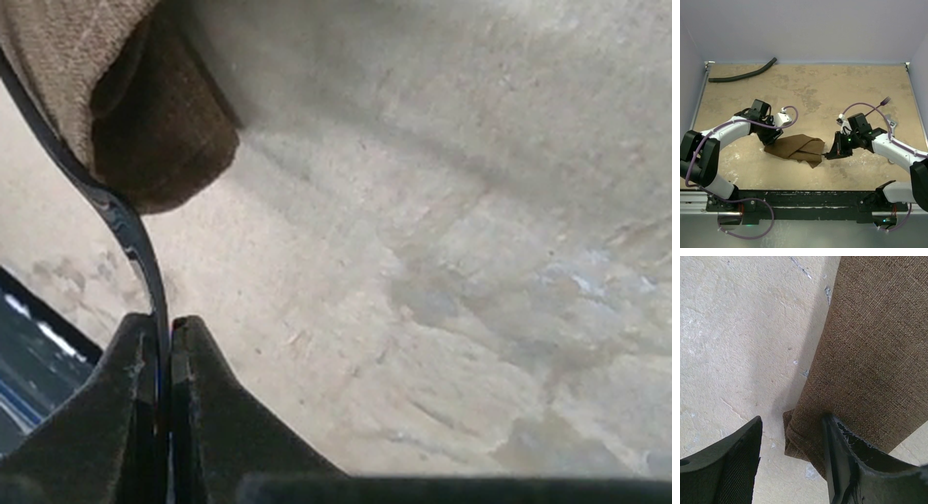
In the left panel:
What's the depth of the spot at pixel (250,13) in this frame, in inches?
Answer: 6.9 inches
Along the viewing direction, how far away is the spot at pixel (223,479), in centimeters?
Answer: 7.7 centimeters
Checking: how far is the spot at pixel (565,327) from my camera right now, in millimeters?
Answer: 173 millimeters
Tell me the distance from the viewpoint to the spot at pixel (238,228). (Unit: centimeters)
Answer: 21.1 centimeters
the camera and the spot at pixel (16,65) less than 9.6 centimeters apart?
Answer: no
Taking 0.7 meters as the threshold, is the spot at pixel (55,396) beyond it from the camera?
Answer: no
